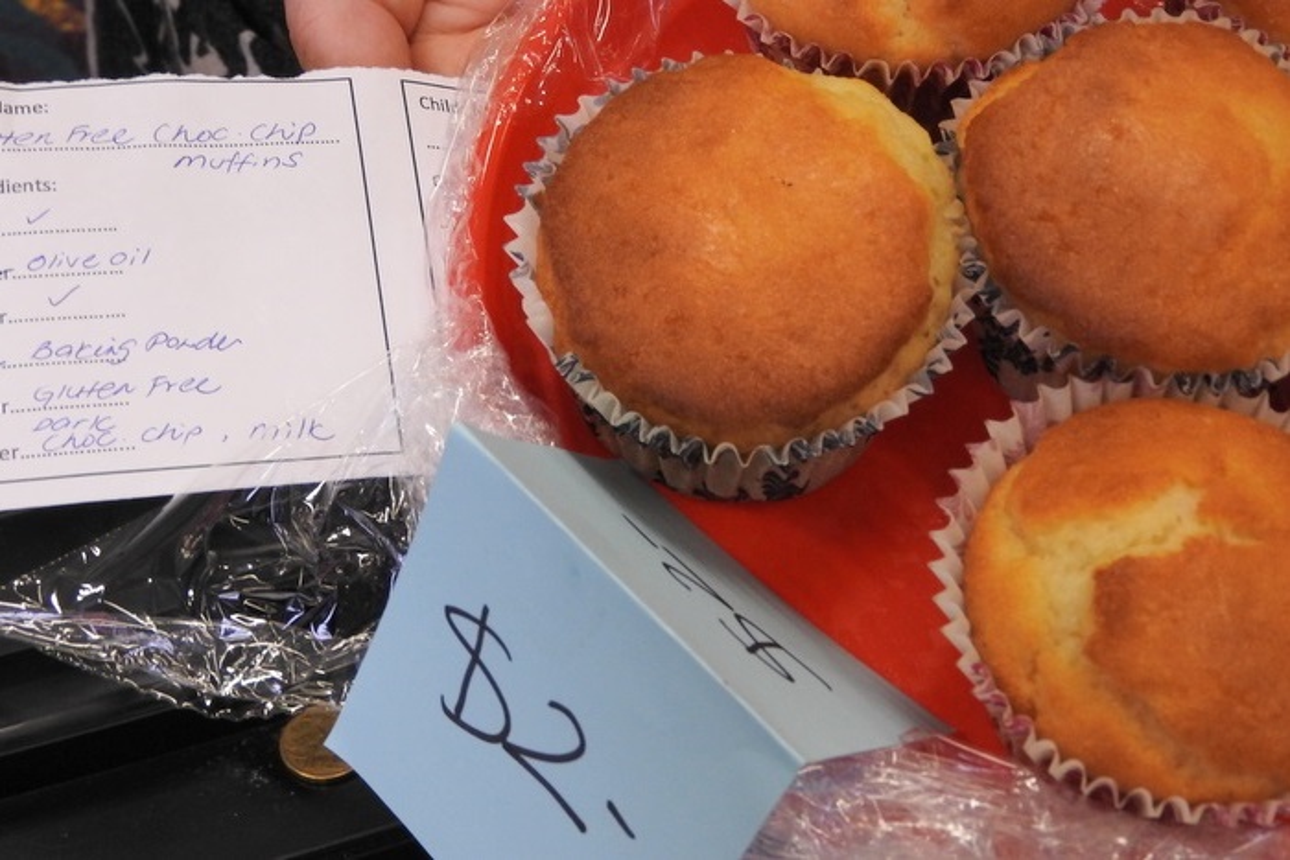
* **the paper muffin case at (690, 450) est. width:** 7 cm
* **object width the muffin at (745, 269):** 7 cm
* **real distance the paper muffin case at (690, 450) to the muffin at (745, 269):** 3 cm
